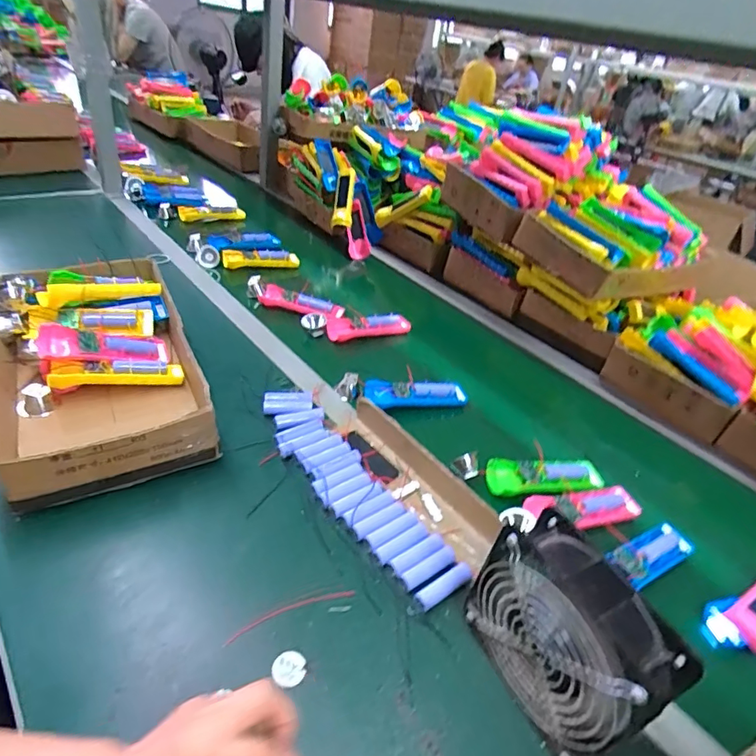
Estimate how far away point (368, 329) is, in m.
0.888
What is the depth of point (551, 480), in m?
0.631
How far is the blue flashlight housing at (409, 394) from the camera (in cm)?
74.9
